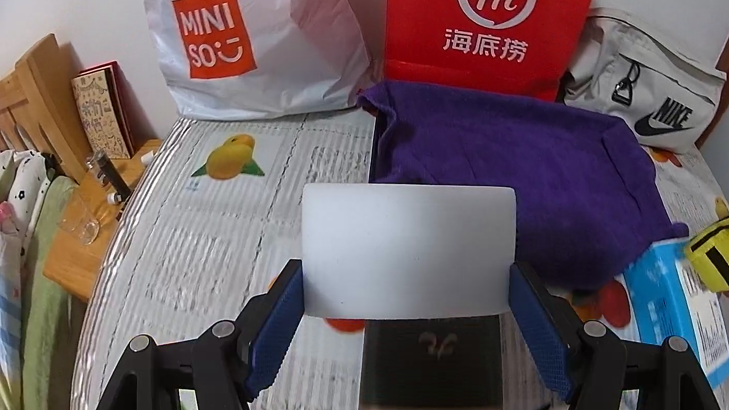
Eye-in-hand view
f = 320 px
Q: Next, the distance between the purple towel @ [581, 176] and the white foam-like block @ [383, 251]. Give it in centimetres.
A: 31.8
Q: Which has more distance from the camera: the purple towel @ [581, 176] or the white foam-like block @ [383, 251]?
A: purple towel
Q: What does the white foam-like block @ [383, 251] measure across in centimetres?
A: 4.7
